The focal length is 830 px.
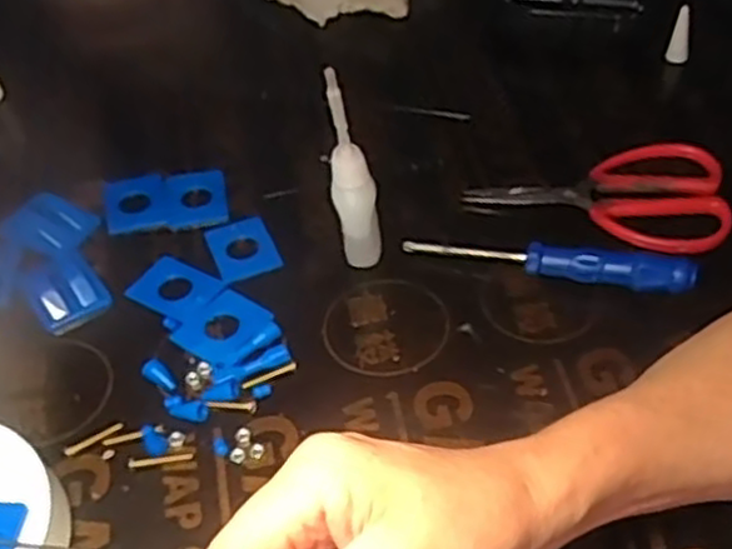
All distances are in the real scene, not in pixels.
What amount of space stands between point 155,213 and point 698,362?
12.25 inches

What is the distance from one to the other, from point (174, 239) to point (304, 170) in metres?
0.083

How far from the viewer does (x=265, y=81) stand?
56.1 cm

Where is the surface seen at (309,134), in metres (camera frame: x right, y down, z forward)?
(-0.029, -0.080, 0.521)

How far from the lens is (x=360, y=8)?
0.618 metres

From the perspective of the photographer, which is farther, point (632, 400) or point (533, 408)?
point (533, 408)

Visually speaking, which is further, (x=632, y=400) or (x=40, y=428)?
(x=40, y=428)

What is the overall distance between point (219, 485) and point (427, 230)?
17.6 centimetres

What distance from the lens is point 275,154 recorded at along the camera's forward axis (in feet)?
1.703

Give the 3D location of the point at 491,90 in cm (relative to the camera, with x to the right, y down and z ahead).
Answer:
(8.1, -11.3, 53.6)

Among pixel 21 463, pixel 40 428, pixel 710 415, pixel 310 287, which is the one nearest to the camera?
pixel 710 415

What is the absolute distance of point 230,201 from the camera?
19.70 inches

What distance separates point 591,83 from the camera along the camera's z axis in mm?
543

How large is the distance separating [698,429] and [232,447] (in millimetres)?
205

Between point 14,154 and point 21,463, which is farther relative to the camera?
point 14,154

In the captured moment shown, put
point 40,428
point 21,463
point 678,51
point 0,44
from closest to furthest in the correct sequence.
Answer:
point 21,463 < point 40,428 < point 678,51 < point 0,44

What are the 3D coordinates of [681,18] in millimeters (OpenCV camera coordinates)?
(202, -162, 531)

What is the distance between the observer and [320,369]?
1.338 feet

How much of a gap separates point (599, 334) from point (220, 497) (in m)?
0.196

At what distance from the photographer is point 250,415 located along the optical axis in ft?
1.294

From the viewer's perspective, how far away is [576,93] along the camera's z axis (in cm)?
53.7

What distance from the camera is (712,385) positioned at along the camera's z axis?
0.308 metres

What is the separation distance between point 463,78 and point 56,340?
0.285 metres
